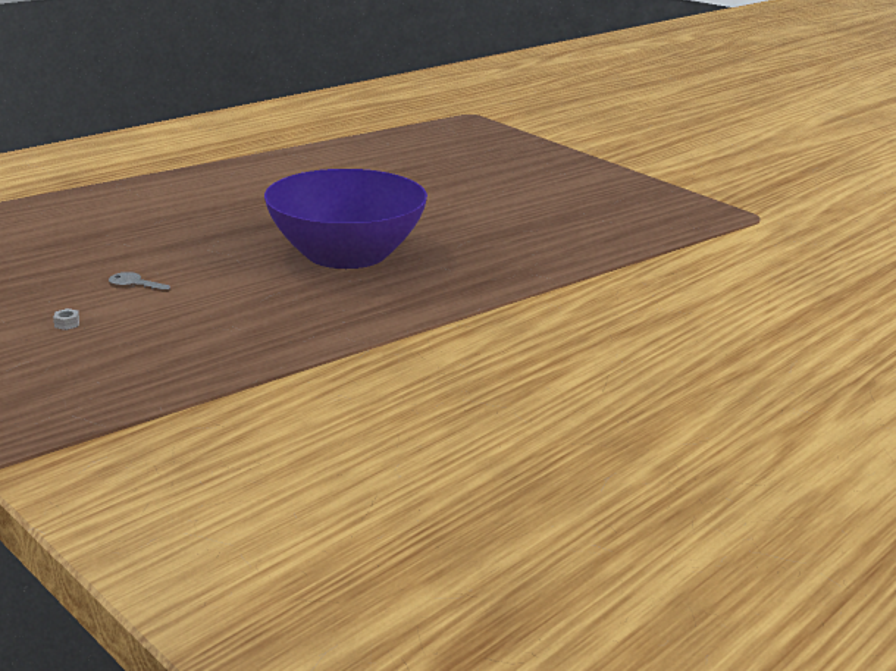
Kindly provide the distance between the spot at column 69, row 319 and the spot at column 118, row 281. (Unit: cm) 6.2 cm
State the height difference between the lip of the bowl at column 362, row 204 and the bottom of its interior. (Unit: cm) 3.6 cm
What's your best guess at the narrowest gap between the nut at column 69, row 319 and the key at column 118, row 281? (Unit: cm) 4.7 cm
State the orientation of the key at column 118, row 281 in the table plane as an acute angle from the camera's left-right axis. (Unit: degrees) 12 deg
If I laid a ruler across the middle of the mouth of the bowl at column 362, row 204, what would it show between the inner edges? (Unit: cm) 10.4 cm
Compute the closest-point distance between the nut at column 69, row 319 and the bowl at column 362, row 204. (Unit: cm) 13.6 cm
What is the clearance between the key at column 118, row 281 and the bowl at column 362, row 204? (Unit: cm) 7.8 cm
